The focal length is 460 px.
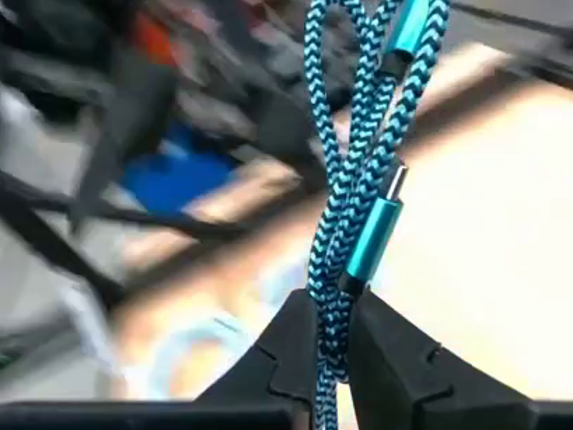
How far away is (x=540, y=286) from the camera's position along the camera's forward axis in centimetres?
43.1

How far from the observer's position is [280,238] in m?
0.656

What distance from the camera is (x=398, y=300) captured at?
48.8 cm

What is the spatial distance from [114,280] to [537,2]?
2.924 metres

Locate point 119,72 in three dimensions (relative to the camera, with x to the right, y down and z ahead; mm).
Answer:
(-75, -64, 203)

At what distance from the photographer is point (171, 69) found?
200 millimetres

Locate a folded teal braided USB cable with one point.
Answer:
(363,185)

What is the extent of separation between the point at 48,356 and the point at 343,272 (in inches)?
29.03

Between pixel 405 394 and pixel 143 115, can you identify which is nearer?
pixel 405 394

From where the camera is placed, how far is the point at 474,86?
706 mm

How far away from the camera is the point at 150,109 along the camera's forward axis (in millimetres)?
191

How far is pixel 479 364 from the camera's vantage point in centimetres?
40.0

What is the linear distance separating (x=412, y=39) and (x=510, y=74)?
0.687 m

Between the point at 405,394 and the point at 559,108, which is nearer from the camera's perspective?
the point at 405,394

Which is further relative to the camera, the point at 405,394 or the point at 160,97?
the point at 160,97

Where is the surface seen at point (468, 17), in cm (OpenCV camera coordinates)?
(114.7, -124.5, 288.2)

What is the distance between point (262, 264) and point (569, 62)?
1.705 ft

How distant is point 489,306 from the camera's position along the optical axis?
0.439 meters
